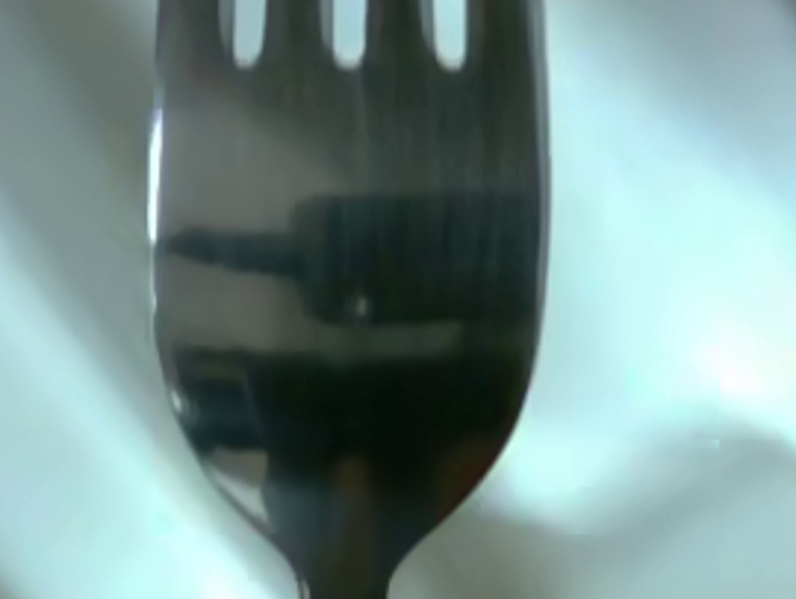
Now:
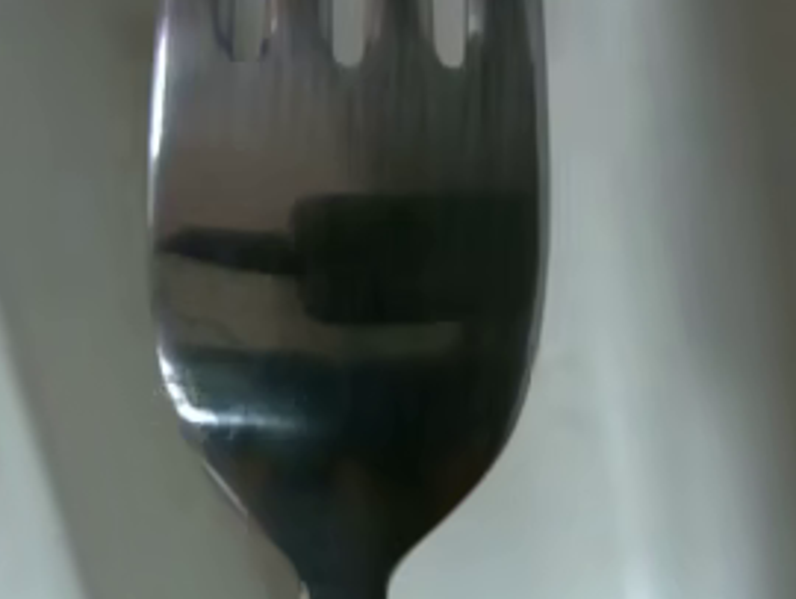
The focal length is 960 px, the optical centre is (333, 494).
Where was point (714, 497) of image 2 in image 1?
[122, 276]
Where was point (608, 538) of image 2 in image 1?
[70, 349]
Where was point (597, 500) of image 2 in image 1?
[45, 323]
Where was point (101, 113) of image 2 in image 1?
out of view
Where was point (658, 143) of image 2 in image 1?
out of view
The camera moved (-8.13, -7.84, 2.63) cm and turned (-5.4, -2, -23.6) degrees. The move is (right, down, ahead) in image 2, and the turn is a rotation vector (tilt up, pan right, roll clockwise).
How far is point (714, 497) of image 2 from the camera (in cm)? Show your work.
Same point in image 1: (122, 276)
Lens distortion: small
With the camera's turn undone = (122, 276) rotated by (5.4, 2, 23.6) degrees = (276, 121)
Shift in x = 276 - 714 = -438 px
Pixels from centre = 276 - 333 = -57 px
Depth = (focal length * move right - pixels from centre * move ahead) / shift = (960 * (-8.13) - (-57) * 2.63) / (-438) = (-7804.8 - (-149.91)) / (-438) = -7654.89 / (-438) = 17.5 cm
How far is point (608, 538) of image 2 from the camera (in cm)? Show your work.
Same point in image 1: (70, 349)
Lens distortion: small
With the camera's turn undone = (70, 349) rotated by (5.4, 2, 23.6) degrees = (199, 170)
Shift in x = 199 - 608 = -409 px
Pixels from centre = 199 - 333 = -134 px
Depth = (focal length * move right - pixels from centre * move ahead) / shift = (960 * (-8.13) - (-134) * 2.63) / (-409) = (-7804.8 - (-352.42)) / (-409) = -7452.38 / (-409) = 18.2 cm
